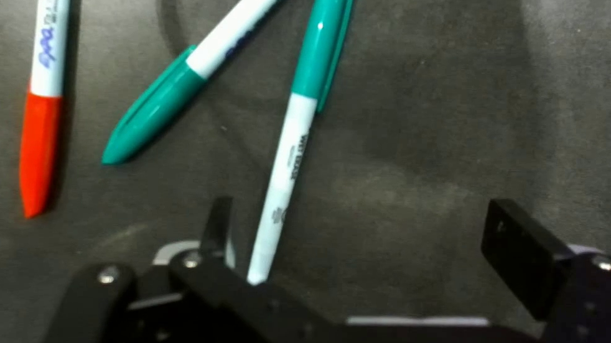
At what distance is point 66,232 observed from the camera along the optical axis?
0.190 meters

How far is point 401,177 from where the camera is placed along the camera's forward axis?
7.47 inches

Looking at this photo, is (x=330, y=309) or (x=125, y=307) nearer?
(x=125, y=307)

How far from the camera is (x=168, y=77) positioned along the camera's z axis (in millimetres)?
166

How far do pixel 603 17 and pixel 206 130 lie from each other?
0.156m

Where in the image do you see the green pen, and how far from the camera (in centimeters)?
[297,120], 17.3 centimeters

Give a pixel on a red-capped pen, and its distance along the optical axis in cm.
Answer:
[46,77], 16.2 cm

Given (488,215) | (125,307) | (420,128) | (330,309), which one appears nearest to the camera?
(125,307)

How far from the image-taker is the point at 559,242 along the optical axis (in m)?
0.132

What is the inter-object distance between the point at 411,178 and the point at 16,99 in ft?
0.529

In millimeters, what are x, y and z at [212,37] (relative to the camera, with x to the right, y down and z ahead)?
(-33, -48, 161)

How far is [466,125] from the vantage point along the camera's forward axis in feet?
0.605

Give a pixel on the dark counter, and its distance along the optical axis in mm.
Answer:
(427, 145), 186 mm

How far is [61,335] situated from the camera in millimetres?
84

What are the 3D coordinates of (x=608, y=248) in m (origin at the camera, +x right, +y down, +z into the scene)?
(0.129, 0.033, 0.203)

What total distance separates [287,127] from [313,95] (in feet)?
0.052

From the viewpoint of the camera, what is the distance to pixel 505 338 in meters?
0.094

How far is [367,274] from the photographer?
0.662 feet

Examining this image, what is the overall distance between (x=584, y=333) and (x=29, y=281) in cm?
20.4

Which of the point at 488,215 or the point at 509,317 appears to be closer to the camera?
the point at 488,215
